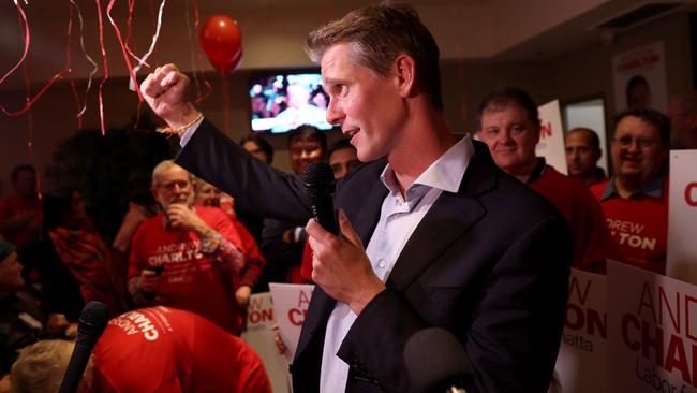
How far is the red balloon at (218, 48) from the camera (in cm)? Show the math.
Endpoints: (221, 14), (221, 74)
Actual span: about 39.6 cm
Apparent span = 74 - 14 = 60 px
Focal length: about 640 px
Distance from the camera = focal length * actual span / apparent span = 640 * 39.6 / 60 = 422.4 cm
